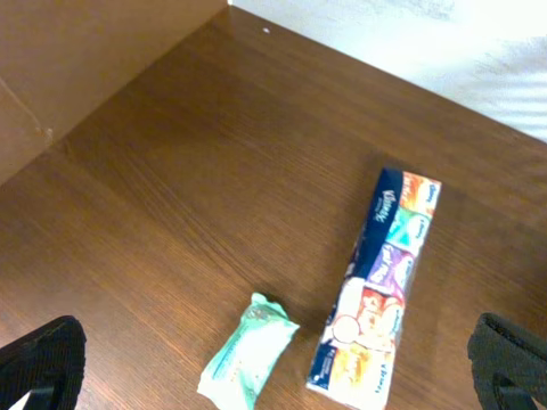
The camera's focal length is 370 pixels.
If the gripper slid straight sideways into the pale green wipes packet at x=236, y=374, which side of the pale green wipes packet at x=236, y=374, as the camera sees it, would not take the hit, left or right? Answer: left
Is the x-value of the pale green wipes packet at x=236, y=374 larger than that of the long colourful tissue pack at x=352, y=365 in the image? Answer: no
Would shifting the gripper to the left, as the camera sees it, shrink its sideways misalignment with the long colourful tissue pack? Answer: no
